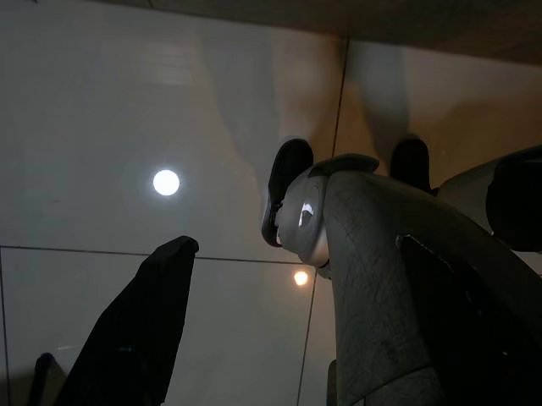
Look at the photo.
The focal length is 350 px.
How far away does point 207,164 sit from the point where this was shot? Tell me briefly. The estimated depth of point 207,164 from the camera is 59.1cm.
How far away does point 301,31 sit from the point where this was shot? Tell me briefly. The estimated depth of point 301,31 from the camera is 55.4cm.
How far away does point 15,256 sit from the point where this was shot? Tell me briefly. The estimated depth of point 15,256 from the camera is 59.1cm.
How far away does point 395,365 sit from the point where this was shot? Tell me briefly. The estimated depth of point 395,365 from the camera is 10.1cm.
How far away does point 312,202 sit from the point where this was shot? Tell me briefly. The estimated depth of point 312,202 from the camera is 26.6cm.
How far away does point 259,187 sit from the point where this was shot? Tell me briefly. The estimated depth of point 259,187 from the camera is 61.1cm.
